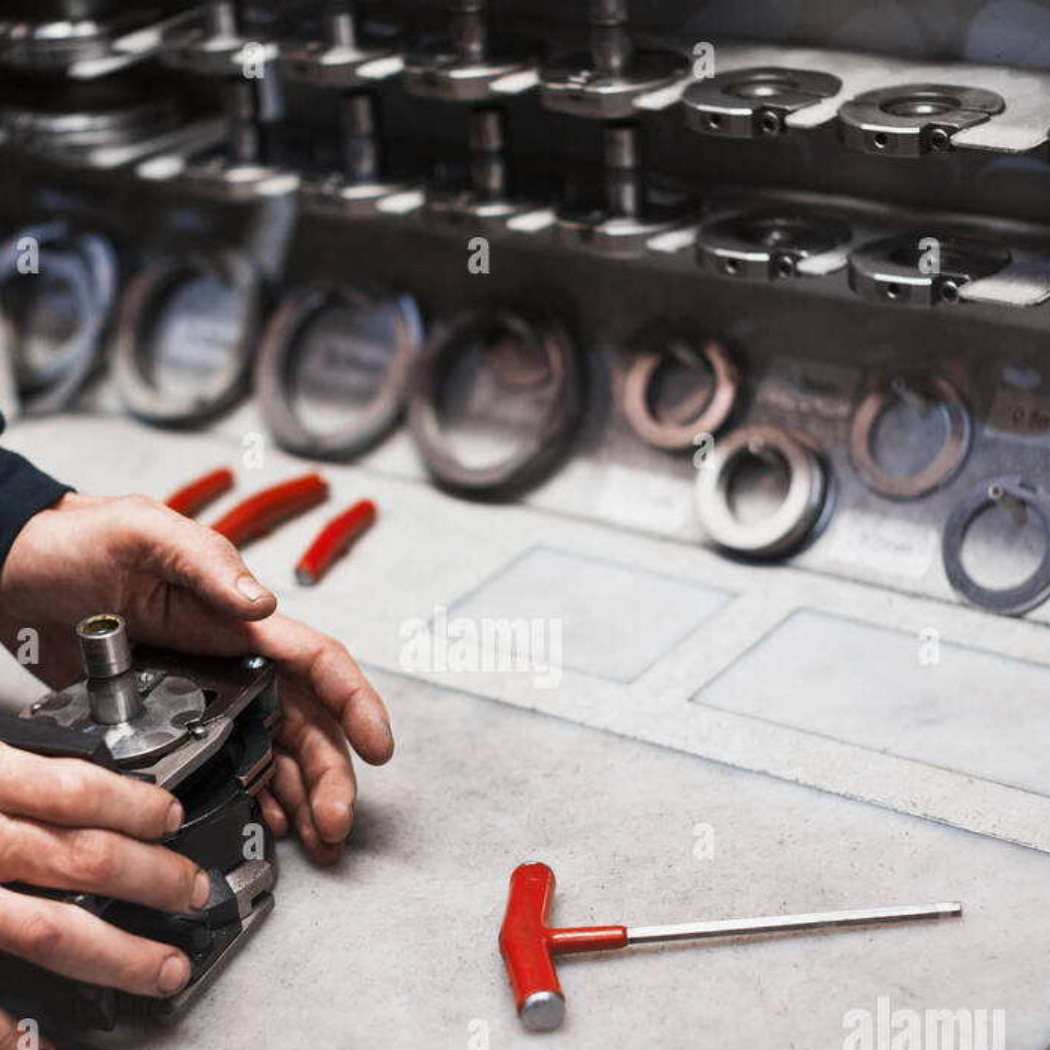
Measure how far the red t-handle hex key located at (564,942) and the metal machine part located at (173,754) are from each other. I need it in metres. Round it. It's about 0.16 metres.
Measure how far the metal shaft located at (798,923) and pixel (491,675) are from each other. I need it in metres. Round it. It's about 0.24 metres.
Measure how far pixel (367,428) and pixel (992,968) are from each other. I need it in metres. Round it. It's about 0.53 metres.
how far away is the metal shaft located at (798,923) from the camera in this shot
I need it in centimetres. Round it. That's 105 centimetres.
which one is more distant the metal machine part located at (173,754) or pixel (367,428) Pixel (367,428).
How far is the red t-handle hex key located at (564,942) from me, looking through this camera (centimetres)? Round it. It's about 104 centimetres away.
